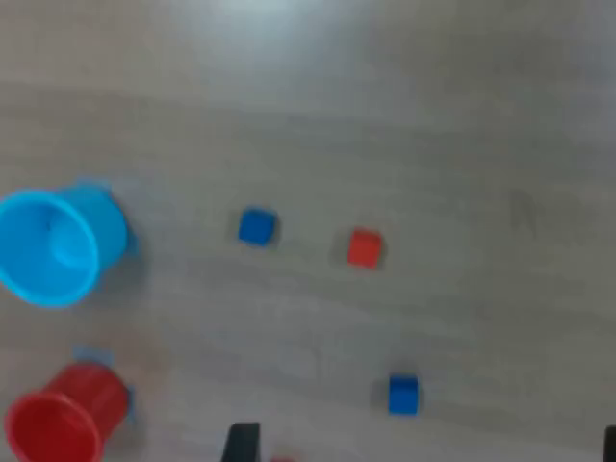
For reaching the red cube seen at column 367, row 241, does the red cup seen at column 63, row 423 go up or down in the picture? up
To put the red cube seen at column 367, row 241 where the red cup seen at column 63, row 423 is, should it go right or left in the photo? left
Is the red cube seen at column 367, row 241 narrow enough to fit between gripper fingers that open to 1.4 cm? no
